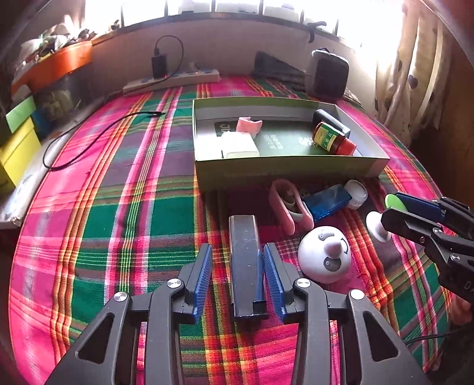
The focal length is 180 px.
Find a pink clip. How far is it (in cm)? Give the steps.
Pixel: (283, 195)
Opposite edges: (275, 214), (301, 200)
Span in pixels = sqrt((301 - 275)^2 + (214 - 200)^2) = 30 px
True span: about 2.4 cm
Depth = focal length * true span / span in pixels = 180 * 2.4 / 30 = 14.4 cm
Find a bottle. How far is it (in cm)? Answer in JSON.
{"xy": [329, 138], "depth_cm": 19.6}
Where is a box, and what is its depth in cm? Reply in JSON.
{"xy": [280, 139], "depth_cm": 22.2}
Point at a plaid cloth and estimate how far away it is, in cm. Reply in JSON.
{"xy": [112, 222], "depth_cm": 13.7}
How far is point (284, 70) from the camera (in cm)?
43.7
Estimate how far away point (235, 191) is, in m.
0.164
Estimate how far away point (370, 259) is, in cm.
12.7
